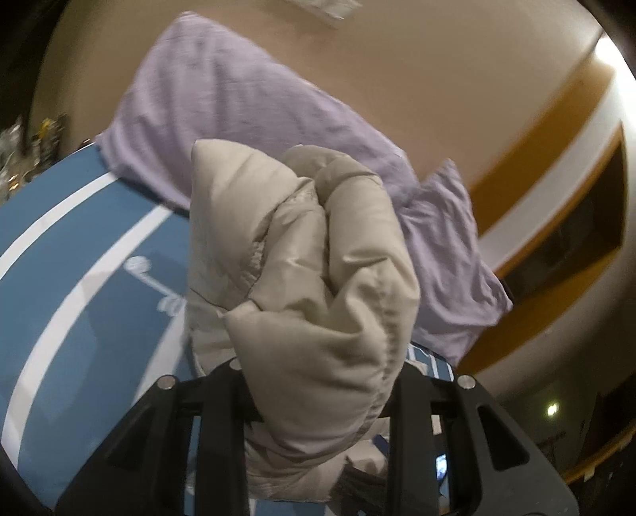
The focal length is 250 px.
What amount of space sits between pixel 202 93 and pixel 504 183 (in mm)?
759

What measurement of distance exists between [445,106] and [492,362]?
5.272 ft

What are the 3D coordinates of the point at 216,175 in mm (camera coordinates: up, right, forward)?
(38, -46, 99)

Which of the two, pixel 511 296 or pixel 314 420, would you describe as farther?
pixel 511 296

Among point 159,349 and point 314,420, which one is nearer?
point 314,420

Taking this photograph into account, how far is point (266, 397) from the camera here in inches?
2.60

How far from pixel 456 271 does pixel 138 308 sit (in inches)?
24.49

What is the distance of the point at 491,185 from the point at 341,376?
2.350 feet

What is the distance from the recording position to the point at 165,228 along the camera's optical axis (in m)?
0.322

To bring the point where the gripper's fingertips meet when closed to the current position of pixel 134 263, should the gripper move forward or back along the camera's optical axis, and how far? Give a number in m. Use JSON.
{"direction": "forward", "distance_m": 0.122}

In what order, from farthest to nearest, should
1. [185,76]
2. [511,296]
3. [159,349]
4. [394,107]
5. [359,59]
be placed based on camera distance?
1. [511,296]
2. [394,107]
3. [359,59]
4. [185,76]
5. [159,349]

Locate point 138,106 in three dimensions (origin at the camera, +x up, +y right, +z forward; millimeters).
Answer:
(255, -299, 262)

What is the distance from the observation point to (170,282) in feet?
0.912

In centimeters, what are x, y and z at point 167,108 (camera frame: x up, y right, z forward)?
(24.0, -23.9, 27.8)

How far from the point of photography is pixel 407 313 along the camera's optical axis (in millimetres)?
64

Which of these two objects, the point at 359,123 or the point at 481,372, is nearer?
the point at 359,123

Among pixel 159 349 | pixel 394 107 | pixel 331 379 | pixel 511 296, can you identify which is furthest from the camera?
pixel 511 296

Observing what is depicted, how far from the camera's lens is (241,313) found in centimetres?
6.8

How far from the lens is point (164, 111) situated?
0.278 m

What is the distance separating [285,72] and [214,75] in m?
0.114

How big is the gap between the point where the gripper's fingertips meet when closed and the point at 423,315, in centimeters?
51.9

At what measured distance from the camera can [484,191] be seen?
1.785 feet

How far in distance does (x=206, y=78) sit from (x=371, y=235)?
1.296 ft

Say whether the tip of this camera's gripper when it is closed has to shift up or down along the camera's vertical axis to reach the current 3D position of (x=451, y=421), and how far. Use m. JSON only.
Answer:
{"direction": "down", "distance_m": 0.020}

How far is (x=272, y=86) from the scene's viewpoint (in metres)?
0.305

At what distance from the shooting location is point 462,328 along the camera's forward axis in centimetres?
63.9

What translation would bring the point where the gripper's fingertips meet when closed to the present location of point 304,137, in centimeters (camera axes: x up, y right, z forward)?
(22.8, -2.0, 22.3)
